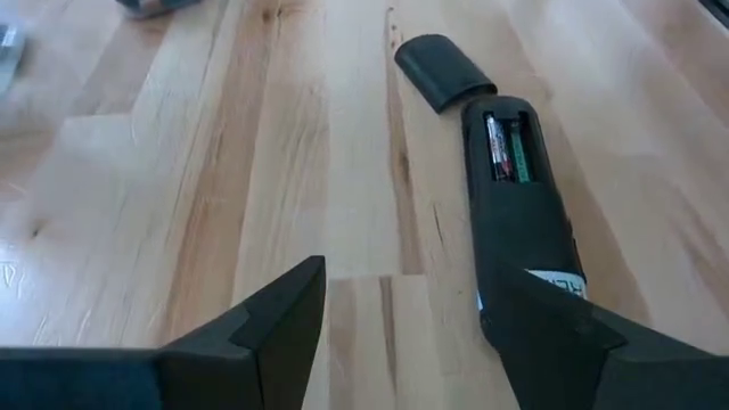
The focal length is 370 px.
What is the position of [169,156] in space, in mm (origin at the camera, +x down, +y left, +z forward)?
(-30, 115, 214)

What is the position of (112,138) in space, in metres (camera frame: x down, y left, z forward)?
(-0.043, 0.157, 0.225)

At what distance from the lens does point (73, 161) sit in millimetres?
216

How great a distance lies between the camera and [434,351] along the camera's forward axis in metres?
0.146

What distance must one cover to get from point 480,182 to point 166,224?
0.157 meters

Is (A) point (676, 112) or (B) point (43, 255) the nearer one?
(B) point (43, 255)

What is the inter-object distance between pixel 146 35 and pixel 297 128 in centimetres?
17.2

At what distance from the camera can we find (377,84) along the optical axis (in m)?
0.237

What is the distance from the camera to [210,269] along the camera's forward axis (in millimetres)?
172

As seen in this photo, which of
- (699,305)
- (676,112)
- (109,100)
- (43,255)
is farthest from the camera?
(109,100)

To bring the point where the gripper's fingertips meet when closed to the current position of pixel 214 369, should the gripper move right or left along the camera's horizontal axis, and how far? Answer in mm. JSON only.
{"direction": "left", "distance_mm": 29}

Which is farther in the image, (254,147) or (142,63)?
(142,63)

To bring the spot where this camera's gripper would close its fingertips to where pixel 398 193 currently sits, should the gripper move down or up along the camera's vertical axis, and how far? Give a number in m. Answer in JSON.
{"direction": "up", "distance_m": 0.027}

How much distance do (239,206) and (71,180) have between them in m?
0.105

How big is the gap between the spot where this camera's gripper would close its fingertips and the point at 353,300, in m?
0.056

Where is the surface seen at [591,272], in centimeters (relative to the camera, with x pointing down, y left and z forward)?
(2.8, -9.8, 16.0)

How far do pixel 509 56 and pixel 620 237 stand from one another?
140mm

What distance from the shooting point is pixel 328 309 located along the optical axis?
15.8cm

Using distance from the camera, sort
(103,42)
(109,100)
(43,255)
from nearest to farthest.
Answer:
(43,255), (109,100), (103,42)

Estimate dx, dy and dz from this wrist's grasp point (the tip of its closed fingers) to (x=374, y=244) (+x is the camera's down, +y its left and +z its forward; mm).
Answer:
(-2, 7, 64)

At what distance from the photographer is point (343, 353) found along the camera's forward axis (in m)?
0.147

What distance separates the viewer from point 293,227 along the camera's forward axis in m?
0.182

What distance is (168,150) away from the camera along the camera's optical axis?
0.709 ft

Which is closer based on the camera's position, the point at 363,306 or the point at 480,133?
the point at 363,306

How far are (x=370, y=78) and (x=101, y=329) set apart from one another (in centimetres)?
19.9

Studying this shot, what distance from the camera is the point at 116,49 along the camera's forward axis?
27.8 cm

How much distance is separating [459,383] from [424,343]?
1.9cm
